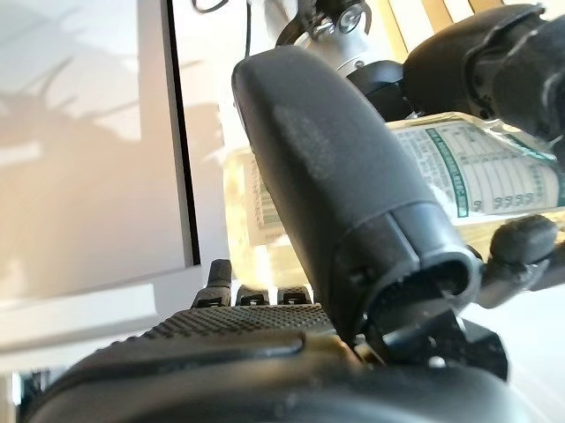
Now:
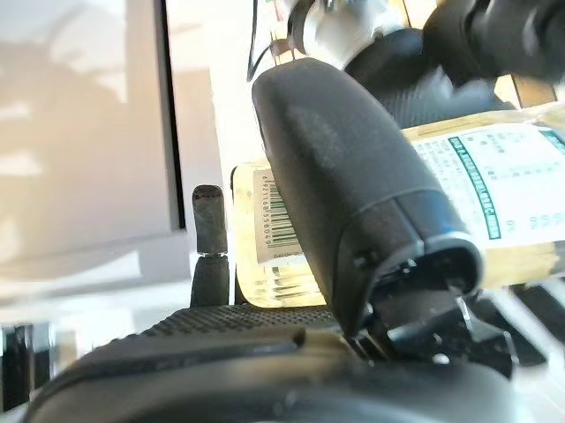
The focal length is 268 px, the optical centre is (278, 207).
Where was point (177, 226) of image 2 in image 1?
[191, 262]
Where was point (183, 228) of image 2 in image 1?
[197, 264]
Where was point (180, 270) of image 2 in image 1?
hidden
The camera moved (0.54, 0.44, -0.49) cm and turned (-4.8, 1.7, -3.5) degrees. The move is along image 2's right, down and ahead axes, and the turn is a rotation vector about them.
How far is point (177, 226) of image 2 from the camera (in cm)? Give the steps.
In image 1: (191, 262)
Lens distortion: small
Without the rotation = (191, 262) rotated by (4.8, -1.7, 3.5) degrees = (181, 234)
Disparity in y = 234 - 226 = 8 px, too small to triangulate
Estimated depth: about 28.1 cm
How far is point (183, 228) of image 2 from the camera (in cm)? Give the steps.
In image 1: (197, 264)
Lens distortion: small
Without the rotation = (197, 264) rotated by (4.8, -1.7, 3.5) degrees = (187, 236)
Disparity in y = 236 - 228 = 8 px, too small to triangulate
Estimated depth: about 27.8 cm
